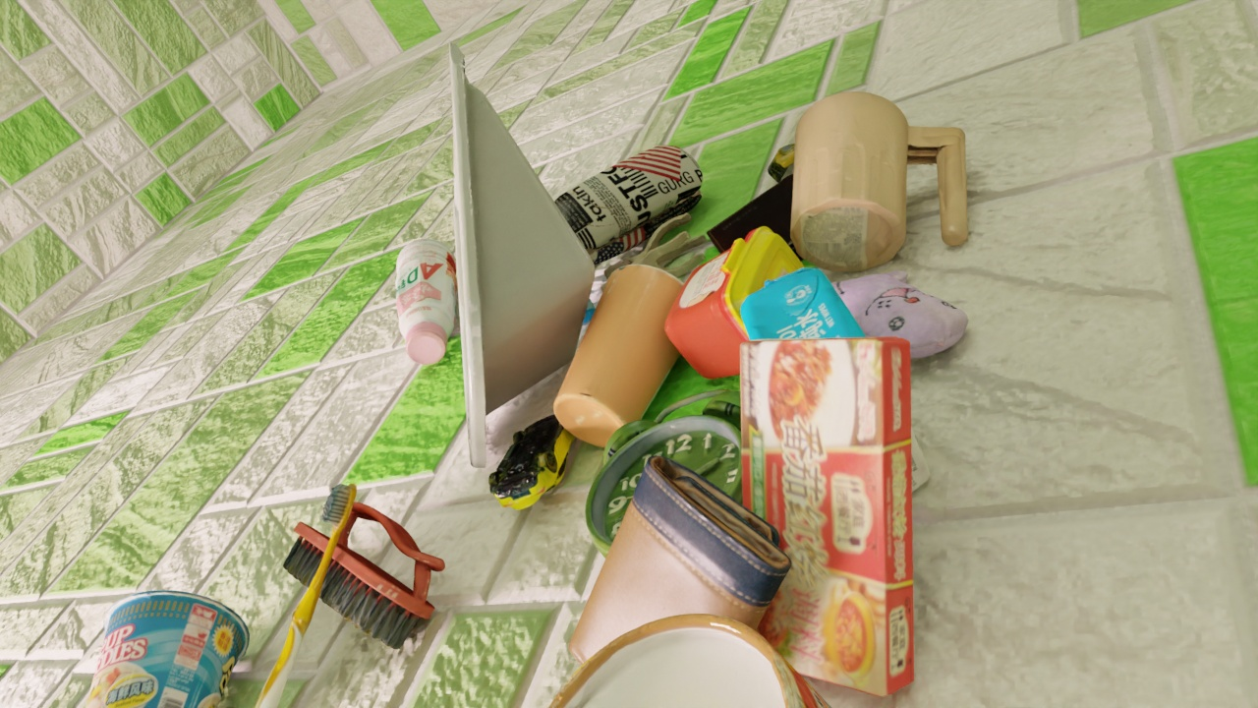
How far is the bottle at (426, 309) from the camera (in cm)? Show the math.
Edges: (423, 238), (429, 364)
True span across the line of sight ≈ 13.5 cm
Span in the image = √((429 - 423)² + (364 - 238)²) = 126 px
Focal length ≈ 900 px
Depth = focal length · true span / span in the image = 900 · 13.5 / 126 = 96.4 cm
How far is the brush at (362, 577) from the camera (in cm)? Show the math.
Edges: (297, 524), (430, 620)
True span across the line of sight ≈ 11.3 cm
Span in the image = √((430 - 297)² + (620 - 524)²) = 164 px
Depth = focal length · true span / span in the image = 900 · 11.3 / 164 = 62.0 cm
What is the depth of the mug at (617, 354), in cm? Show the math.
Edges: (664, 270), (587, 443)
True span across the line of sight ≈ 13.9 cm
Span in the image = √((664 - 587)² + (443 - 270)²) = 189 px
Depth = focal length · true span / span in the image = 900 · 13.9 / 189 = 66.2 cm
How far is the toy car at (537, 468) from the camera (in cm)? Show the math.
Edges: (496, 499), (568, 431)
True span across the line of sight ≈ 7.1 cm
Span in the image = √((568 - 496)² + (499 - 431)²) = 99 px
Depth = focal length · true span / span in the image = 900 · 7.1 / 99 = 64.5 cm
